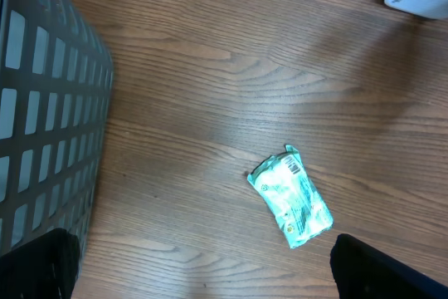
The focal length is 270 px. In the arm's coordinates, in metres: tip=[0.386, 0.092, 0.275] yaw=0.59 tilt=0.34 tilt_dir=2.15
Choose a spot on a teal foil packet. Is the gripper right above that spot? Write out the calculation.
Teal foil packet: pixel (278, 178)
Spot straight below the gripper: (201, 150)
Error right in the picture ≈ 0.103 m
Error up in the picture ≈ -0.034 m
Picture right, in the arm's axes = (cos(yaw), sin(yaw)) = (cos(0.59), sin(0.59)) = (0.831, 0.556)
Picture up, in the arm's axes = (-sin(yaw), cos(yaw)) = (-0.556, 0.831)
Move = error right * picture right + error up * picture up = 0.103 * (0.831, 0.556) + (-0.034) * (-0.556, 0.831) = (0.104, 0.029) m
Target = tip + move = (0.386, 0.092) + (0.104, 0.029) = (0.490, 0.121) m
Distance to move = sqrt(0.104^2 + 0.029^2) = 0.108 m
Lined up (within 0.02 m)? 0.108 >= 0.02, so no
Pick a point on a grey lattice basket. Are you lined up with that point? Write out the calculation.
Grey lattice basket: pixel (51, 79)
Spot straight below the gripper: (201, 150)
Error right in the picture ≈ -0.098 m
Error up in the picture ≈ 0.069 m
Picture right, in the arm's axes = (cos(yaw), sin(yaw)) = (cos(0.59), sin(0.59)) = (0.831, 0.556)
Picture up, in the arm's axes = (-sin(yaw), cos(yaw)) = (-0.556, 0.831)
Move = error right * picture right + error up * picture up = -0.098 * (0.831, 0.556) + 0.069 * (-0.556, 0.831) = (-0.120, 0.003) m
Target = tip + move = (0.386, 0.092) + (-0.120, 0.003) = (0.266, 0.095) m
Distance to move = sqrt((-0.120)^2 + 0.003^2) = 0.120 m
Lined up (within 0.02 m)? 0.120 >= 0.02, so no
